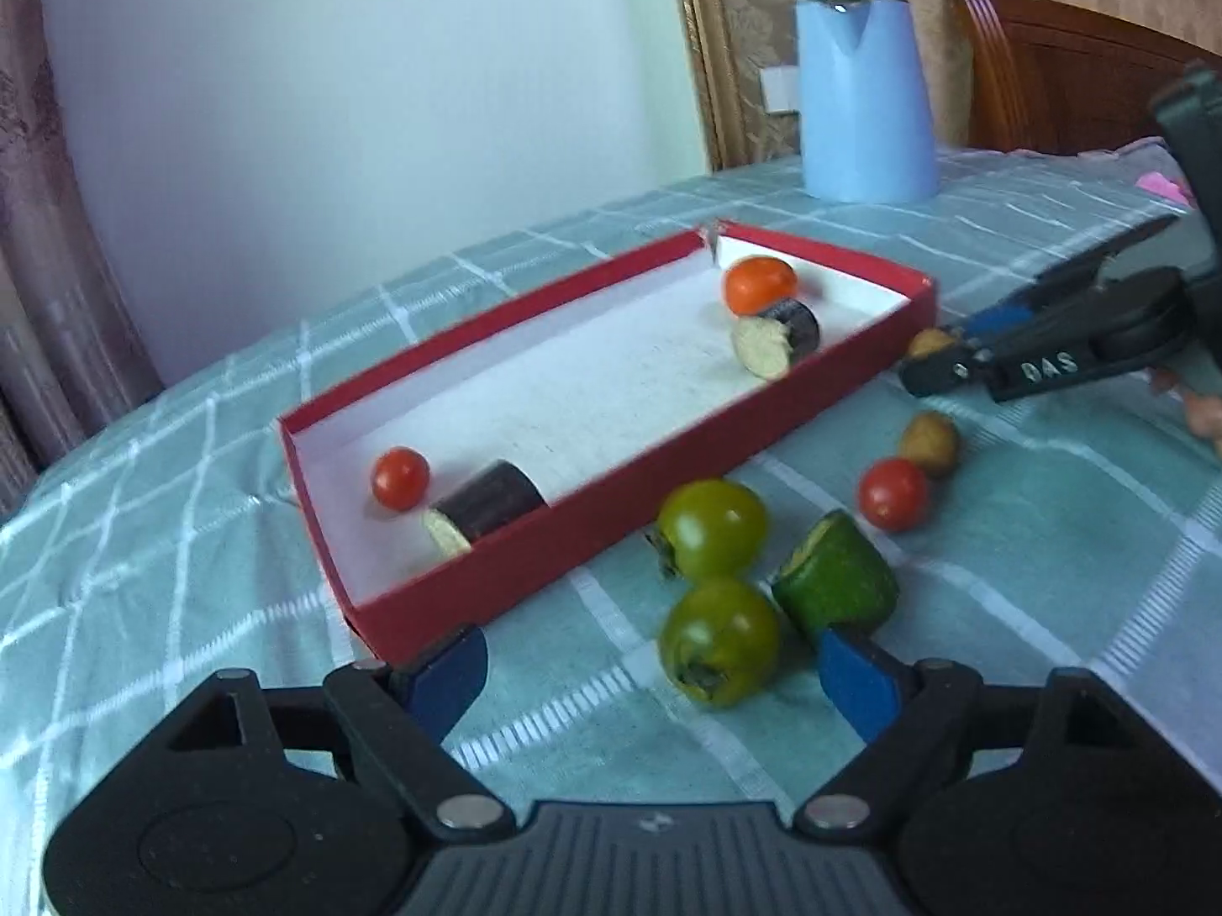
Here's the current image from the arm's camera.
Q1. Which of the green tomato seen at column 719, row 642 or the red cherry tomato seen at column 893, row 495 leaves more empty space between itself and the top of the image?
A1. The green tomato.

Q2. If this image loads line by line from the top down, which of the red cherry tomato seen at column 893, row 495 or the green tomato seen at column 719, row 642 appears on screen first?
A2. The red cherry tomato.

